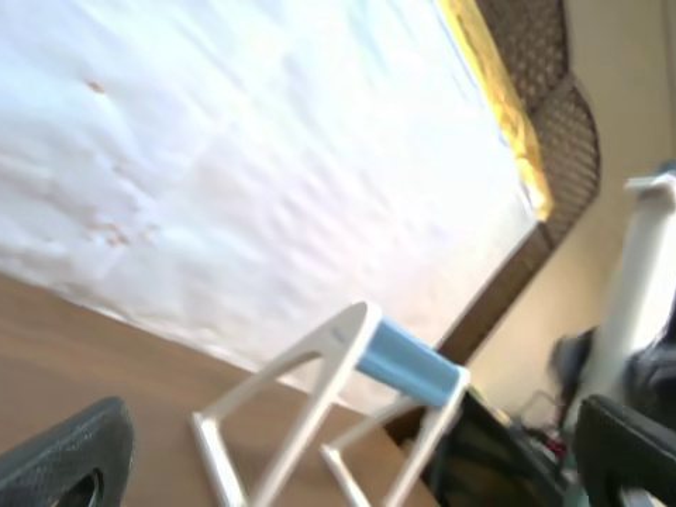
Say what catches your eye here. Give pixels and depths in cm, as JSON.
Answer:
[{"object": "stand", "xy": [411, 364], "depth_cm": 60.4}, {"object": "pipette", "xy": [651, 283], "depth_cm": 24.3}]

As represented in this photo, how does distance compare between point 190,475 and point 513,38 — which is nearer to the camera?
point 190,475

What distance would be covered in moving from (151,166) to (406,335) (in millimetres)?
392

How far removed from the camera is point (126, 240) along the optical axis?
2.019 ft

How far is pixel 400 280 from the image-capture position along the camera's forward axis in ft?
3.203

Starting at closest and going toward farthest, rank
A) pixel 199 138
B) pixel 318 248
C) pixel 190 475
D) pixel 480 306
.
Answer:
pixel 190 475 < pixel 199 138 < pixel 318 248 < pixel 480 306

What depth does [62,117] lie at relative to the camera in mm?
513

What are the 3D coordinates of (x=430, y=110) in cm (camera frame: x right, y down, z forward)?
(16.2, -25.1, 80.0)

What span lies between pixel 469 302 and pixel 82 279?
0.893m

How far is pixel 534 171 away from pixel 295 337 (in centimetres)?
66.8

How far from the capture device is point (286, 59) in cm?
62.1

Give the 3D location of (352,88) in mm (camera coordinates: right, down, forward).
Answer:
(23, -253, 697)

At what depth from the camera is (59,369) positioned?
19.40 inches

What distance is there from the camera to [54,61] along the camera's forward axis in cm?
48.6

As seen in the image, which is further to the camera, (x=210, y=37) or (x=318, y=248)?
(x=318, y=248)

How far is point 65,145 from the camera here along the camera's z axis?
527 millimetres

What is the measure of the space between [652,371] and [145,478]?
454 mm

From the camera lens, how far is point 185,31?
1.767 feet
